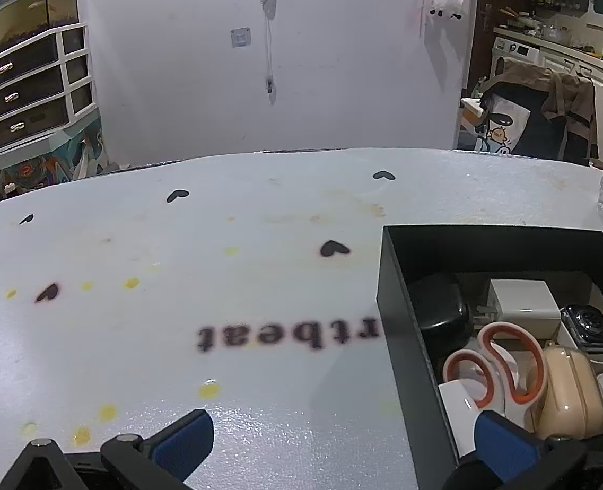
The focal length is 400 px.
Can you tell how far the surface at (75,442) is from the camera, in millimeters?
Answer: 209 millimeters.
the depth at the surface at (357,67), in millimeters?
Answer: 1085 millimeters.
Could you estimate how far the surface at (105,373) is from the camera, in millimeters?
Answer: 256 millimeters.
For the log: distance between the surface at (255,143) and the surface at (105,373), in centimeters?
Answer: 103.4 centimeters.
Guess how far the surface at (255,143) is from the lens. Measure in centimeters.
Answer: 120.7 centimeters.
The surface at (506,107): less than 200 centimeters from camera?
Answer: Yes.
